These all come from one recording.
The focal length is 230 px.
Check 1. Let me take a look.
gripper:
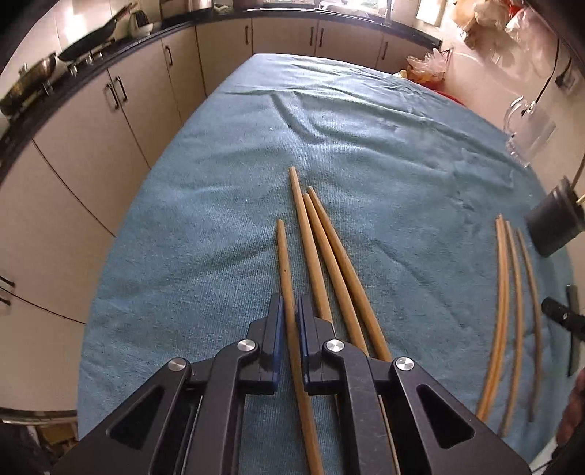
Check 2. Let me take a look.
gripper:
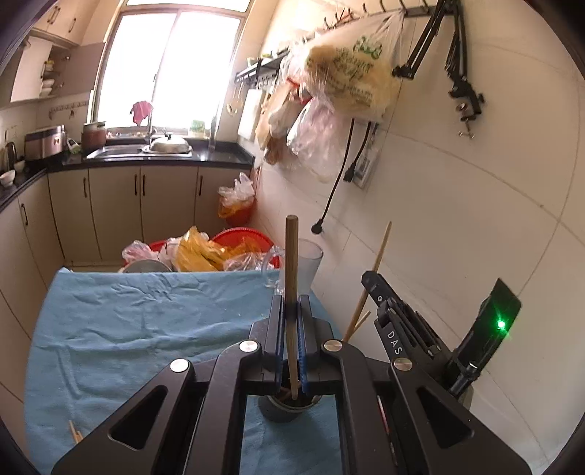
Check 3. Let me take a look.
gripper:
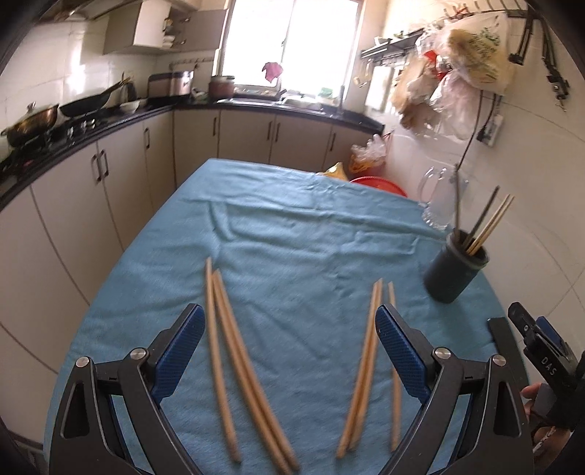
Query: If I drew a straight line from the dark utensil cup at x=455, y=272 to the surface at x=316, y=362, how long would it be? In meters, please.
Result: 0.239 m
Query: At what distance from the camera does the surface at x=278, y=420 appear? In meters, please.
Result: 0.152 m
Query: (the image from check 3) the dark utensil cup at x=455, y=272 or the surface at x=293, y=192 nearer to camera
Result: the dark utensil cup at x=455, y=272
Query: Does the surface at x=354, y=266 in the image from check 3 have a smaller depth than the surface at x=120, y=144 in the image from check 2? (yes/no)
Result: yes
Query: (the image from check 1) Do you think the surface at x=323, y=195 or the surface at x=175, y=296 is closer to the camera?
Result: the surface at x=175, y=296
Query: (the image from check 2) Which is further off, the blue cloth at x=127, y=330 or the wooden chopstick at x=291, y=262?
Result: the blue cloth
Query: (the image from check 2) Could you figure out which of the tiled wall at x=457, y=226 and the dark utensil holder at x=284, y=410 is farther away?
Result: the tiled wall
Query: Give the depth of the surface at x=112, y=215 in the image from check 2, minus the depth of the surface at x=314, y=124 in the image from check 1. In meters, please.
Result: 0.880 m
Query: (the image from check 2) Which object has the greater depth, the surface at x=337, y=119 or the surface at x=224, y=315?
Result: the surface at x=337, y=119
